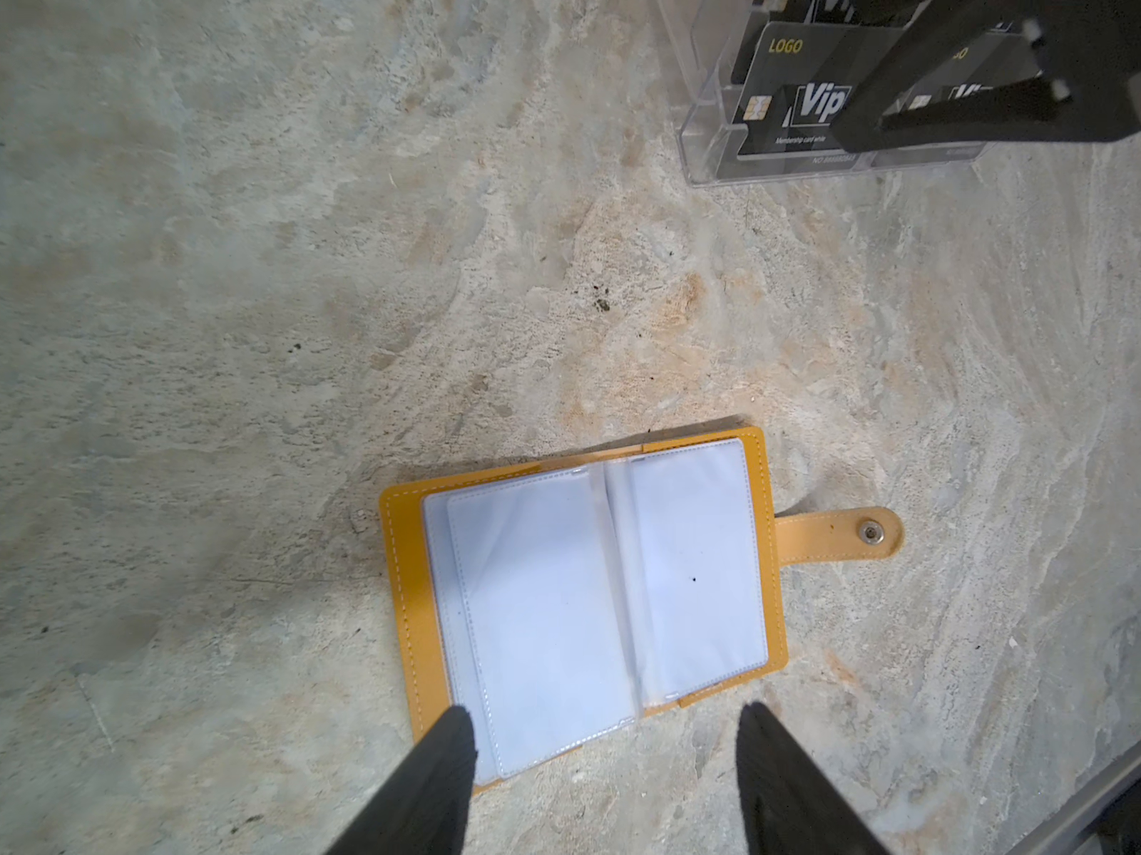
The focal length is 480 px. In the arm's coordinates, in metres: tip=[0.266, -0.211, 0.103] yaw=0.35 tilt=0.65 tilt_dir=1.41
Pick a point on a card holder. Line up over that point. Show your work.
Card holder: pixel (587, 584)
Spot straight below the gripper: (528, 618)
Error right in the image ~ 0.022 m
Error up in the image ~ 0.010 m
Image right, in the arm's axes = (cos(yaw), sin(yaw)) = (cos(0.35), sin(0.35)) = (0.939, 0.343)
Image up, in the arm's axes = (-sin(yaw), cos(yaw)) = (-0.343, 0.939)
Move = error right * image right + error up * image up = 0.022 * (0.939, 0.343) + 0.010 * (-0.343, 0.939) = (0.017, 0.017) m
Target = tip + move = (0.266, -0.211) + (0.017, 0.017) = (0.283, -0.194) m
Distance to move = sqrt(0.017**2 + 0.017**2) = 0.024 m
Lined up to begin with (within 0.02 m)? 0.024 >= 0.02, so no
